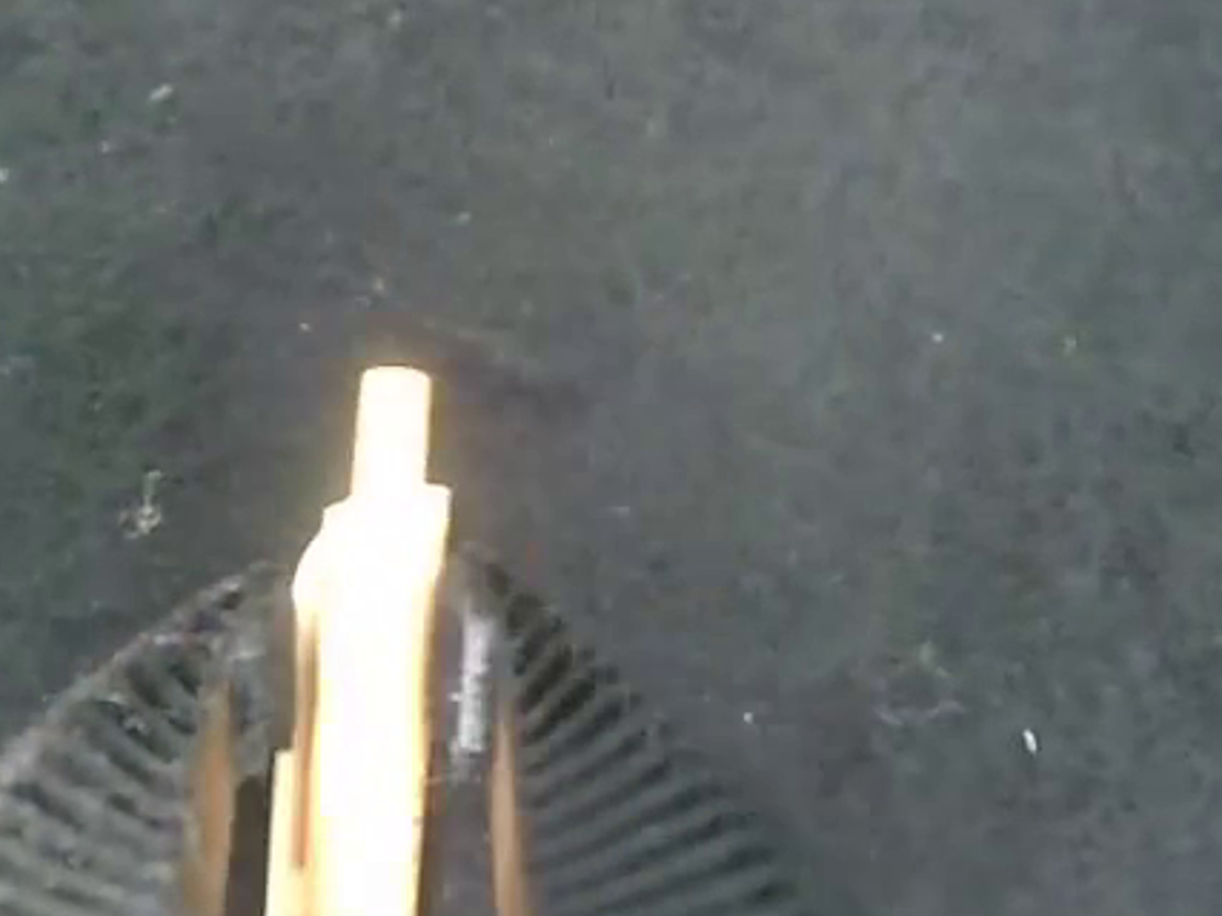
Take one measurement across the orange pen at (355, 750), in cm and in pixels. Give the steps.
Actual size ≈ 1.3 cm
Edge pixels: (294, 746), (431, 757)
Size in pixels = √((431 - 294)² + (757 - 746)²) = 137 px
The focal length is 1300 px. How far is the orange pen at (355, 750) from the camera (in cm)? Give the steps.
Distance from the camera = focal length · actual size / size in pixels = 1300 · 1.3 / 137 = 12.3 cm
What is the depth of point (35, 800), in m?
0.095
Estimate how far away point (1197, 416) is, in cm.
12.5
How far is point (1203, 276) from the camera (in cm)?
12.3
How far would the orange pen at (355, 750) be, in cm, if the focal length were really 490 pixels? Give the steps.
Distance from the camera = focal length · actual size / size in pixels = 490 · 1.3 / 137 = 4.6 cm
